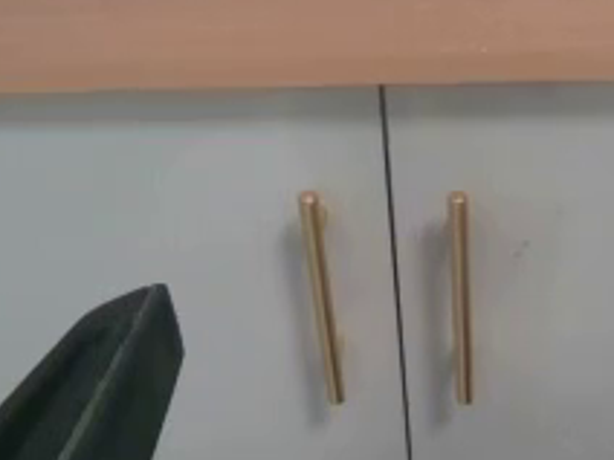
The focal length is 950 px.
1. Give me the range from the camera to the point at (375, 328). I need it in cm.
Roughly 59.5 cm.
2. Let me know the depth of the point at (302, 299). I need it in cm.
Maybe 59.2 cm.
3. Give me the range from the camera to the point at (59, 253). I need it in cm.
Close to 59.9 cm.
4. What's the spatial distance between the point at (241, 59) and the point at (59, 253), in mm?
Approximately 179 mm.
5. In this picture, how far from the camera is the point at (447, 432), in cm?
Maybe 63.6 cm.
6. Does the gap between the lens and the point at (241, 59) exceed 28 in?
No.
